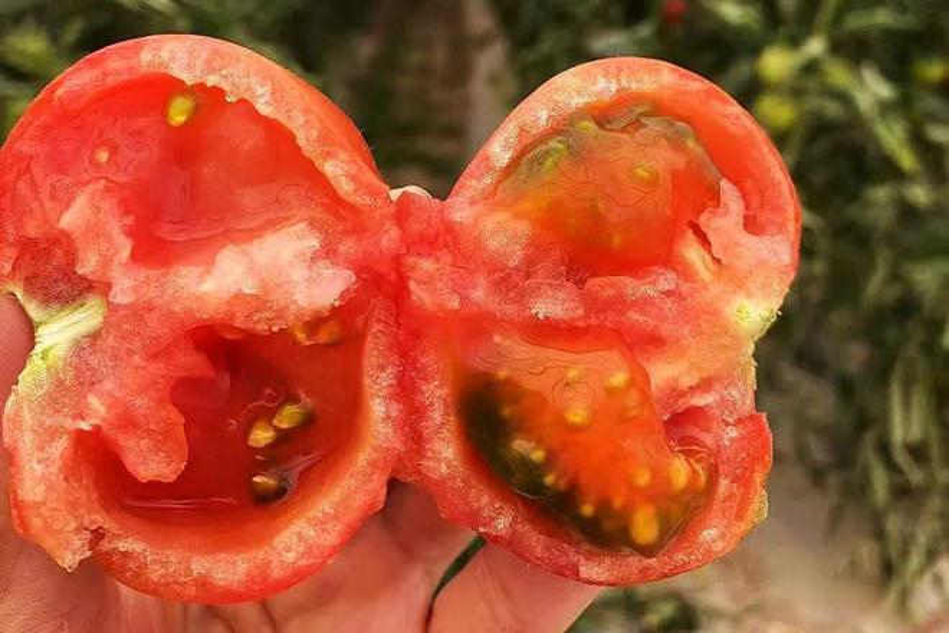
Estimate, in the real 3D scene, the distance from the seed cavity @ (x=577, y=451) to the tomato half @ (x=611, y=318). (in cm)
1.9 centimetres.
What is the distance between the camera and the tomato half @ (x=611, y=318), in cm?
21.4 centimetres.
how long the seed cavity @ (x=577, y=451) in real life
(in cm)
3.5 centimetres.
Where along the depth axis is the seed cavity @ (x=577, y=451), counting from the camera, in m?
0.208 metres.
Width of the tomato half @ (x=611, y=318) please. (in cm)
4.6 centimetres.
